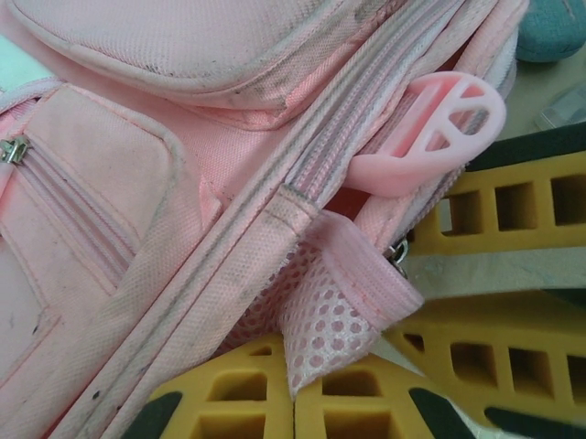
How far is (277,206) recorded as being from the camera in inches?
3.05

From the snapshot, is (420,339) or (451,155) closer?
(451,155)

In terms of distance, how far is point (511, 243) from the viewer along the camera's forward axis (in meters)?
0.083

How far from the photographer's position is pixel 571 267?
211mm

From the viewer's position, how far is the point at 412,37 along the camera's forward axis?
86 mm

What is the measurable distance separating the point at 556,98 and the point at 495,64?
22.1 cm

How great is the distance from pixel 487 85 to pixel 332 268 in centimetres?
5.2

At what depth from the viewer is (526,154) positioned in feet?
0.260

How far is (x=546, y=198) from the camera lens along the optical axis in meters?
0.078

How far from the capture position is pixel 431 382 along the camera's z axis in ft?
0.215

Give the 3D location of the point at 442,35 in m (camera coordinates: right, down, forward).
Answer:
(0.038, -0.045, 0.088)

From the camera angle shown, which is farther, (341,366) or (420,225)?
(420,225)

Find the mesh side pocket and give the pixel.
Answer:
[323,312]

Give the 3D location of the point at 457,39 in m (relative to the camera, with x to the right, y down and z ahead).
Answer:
(0.042, -0.044, 0.088)

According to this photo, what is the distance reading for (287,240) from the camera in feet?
0.249
